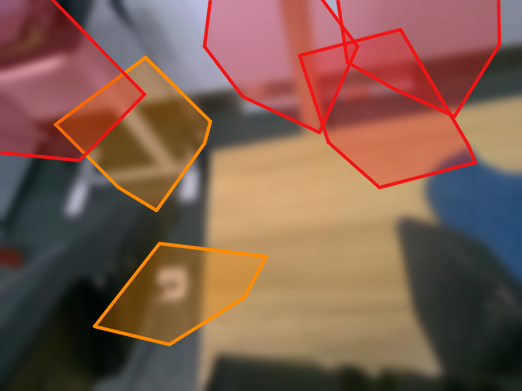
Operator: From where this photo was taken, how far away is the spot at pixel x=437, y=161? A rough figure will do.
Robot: I'd say 29 centimeters.
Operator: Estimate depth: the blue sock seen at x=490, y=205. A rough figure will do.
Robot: 25 centimeters from the camera.
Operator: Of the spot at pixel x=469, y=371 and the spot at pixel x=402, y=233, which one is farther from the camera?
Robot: Probably the spot at pixel x=402, y=233.
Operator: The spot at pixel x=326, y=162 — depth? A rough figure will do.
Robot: 33 centimeters, roughly.
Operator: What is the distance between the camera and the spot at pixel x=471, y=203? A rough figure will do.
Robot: About 26 centimeters from the camera.
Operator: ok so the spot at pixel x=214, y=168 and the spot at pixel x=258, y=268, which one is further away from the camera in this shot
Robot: The spot at pixel x=214, y=168 is deeper.
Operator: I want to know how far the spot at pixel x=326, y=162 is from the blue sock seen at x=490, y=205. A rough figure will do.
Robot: About 14 centimeters.
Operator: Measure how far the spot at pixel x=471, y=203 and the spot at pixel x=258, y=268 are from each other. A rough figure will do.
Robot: About 18 centimeters apart.
